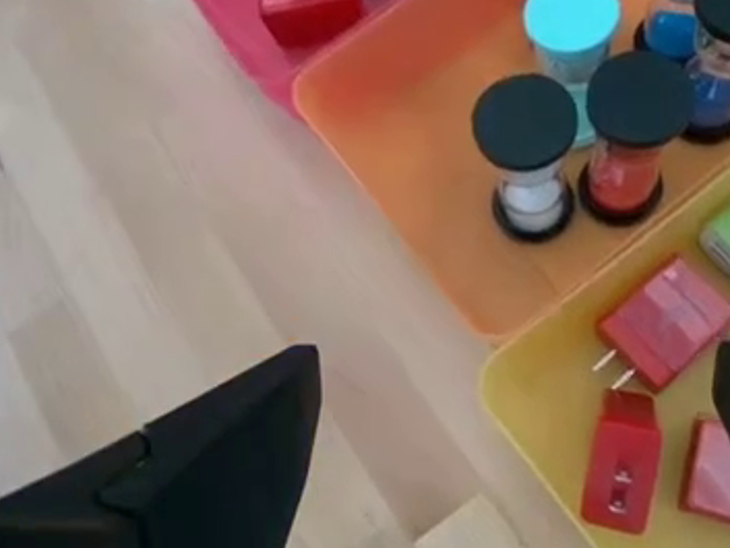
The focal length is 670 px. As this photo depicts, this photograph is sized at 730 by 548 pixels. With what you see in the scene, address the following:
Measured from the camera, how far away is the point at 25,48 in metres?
0.523

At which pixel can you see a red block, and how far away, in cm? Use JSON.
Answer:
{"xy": [307, 15], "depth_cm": 42.8}

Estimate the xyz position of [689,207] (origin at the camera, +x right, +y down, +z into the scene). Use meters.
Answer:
(0.150, -0.030, 0.292)

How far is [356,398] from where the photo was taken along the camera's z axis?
37.6 centimetres

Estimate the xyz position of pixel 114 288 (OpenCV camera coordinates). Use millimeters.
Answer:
(-151, 9, 439)

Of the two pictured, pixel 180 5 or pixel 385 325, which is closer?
pixel 385 325

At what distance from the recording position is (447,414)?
35.9 cm

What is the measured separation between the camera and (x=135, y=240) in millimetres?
446

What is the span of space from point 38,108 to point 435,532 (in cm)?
39.4

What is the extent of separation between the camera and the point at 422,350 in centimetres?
37.3

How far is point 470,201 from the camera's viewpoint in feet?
1.282

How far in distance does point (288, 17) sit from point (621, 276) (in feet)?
0.868

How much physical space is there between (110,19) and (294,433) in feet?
1.615

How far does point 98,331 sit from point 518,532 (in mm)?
274

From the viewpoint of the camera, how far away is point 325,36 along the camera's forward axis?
1.462 ft

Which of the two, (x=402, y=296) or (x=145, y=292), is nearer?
(x=402, y=296)

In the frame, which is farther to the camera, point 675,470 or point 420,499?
point 420,499

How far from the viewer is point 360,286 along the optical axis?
15.54 inches
